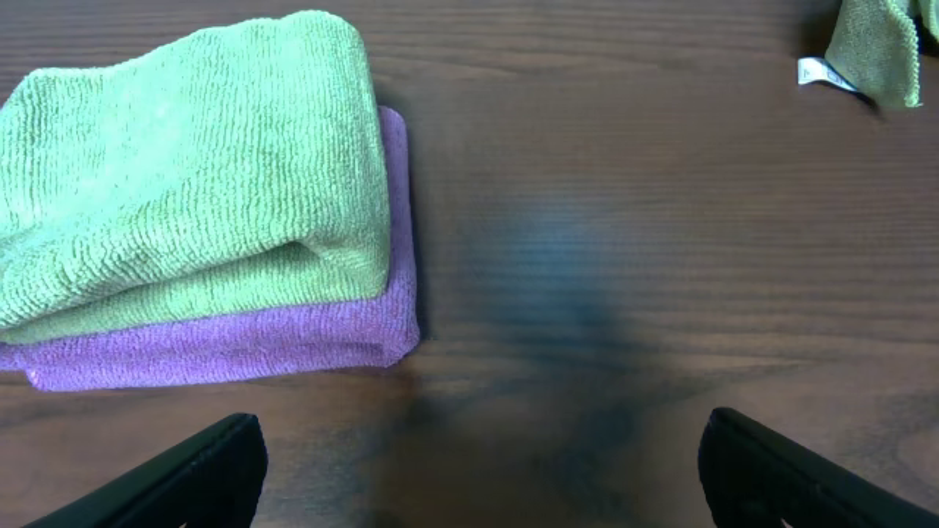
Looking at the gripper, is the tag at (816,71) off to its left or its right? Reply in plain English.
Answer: Right, I think.
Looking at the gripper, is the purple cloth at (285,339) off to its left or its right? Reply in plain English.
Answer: Left, I think.
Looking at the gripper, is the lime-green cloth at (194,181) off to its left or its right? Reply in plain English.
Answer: Left, I think.
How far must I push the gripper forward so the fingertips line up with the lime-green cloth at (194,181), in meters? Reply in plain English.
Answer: It's 0.061 metres.
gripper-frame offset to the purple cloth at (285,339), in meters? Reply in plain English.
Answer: It's 0.066 metres to the left, 0.026 metres down and 0.069 metres forward.
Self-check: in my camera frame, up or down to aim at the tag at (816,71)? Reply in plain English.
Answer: Up from the camera's view.
